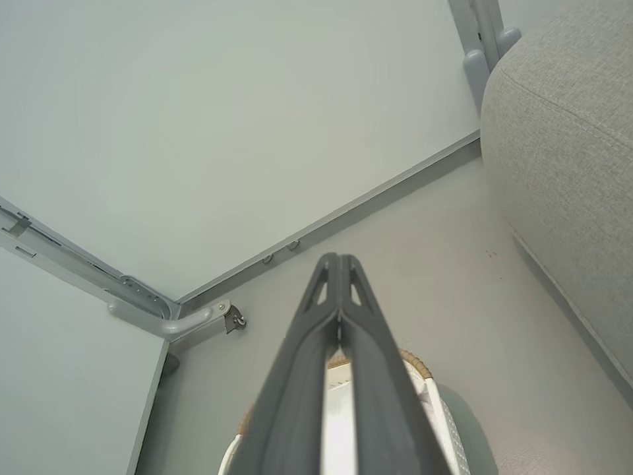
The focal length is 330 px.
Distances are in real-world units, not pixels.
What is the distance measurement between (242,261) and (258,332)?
21.1 cm

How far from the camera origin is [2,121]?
0.629 metres

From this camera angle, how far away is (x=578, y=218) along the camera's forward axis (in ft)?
0.824

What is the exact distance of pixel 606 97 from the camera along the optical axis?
23.0 centimetres

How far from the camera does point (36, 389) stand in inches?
23.21

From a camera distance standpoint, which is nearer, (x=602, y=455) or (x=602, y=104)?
(x=602, y=104)

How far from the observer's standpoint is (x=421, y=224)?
2.410ft

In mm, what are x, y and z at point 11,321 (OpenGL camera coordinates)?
(-592, -162, -615)

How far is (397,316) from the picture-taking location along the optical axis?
617 mm

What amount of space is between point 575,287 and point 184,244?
834 mm

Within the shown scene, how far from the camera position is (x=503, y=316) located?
502 mm

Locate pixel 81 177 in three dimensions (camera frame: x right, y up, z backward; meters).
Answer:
(-0.517, 0.133, -0.732)

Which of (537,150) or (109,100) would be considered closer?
(537,150)

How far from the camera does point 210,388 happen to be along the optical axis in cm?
80.4

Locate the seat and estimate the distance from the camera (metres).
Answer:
(618, 152), 0.213 metres

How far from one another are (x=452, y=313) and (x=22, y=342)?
2.686 feet

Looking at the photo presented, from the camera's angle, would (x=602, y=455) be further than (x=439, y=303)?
No

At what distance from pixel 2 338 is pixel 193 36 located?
651 mm
